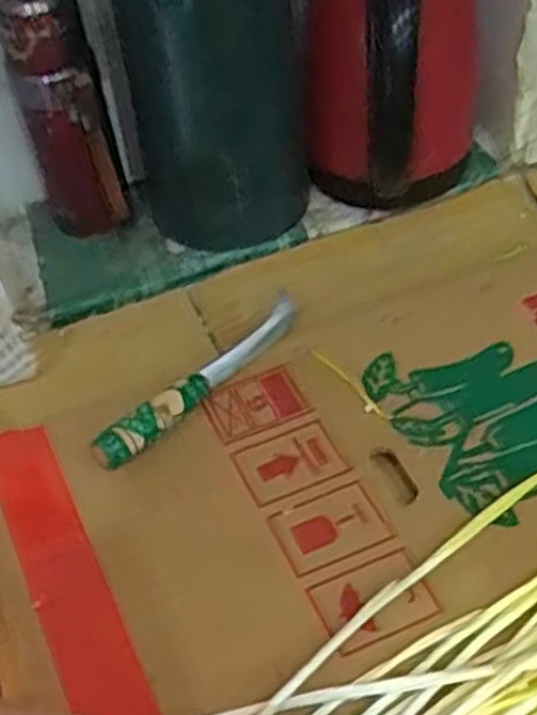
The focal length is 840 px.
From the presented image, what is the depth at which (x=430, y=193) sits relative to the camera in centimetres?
77.2

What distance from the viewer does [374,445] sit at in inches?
22.56

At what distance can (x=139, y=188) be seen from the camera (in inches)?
31.50

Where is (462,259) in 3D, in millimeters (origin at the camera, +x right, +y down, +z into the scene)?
(164, -78, 718)

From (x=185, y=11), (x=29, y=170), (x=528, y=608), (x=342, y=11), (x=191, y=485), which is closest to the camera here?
(x=528, y=608)

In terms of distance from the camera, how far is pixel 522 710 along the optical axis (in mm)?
418

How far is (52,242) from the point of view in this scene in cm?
75.8

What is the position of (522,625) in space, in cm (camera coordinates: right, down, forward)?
(14.7, 15.5, 46.0)

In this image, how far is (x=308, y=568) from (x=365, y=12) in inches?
17.00

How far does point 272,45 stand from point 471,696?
522mm

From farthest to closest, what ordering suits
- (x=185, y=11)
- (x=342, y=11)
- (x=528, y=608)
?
1. (x=342, y=11)
2. (x=185, y=11)
3. (x=528, y=608)

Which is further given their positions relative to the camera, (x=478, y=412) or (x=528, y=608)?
(x=478, y=412)

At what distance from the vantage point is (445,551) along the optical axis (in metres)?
0.507

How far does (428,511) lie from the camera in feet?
1.750

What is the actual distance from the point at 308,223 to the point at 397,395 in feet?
0.692

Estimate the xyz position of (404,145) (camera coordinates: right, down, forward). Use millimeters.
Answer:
(114, -172, 733)

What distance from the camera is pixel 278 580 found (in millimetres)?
500

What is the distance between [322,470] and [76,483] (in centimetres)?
16.8

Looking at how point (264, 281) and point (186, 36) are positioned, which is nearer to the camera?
point (186, 36)

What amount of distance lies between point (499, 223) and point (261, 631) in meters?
0.439

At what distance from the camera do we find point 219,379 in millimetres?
620

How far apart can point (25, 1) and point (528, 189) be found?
17.32 inches
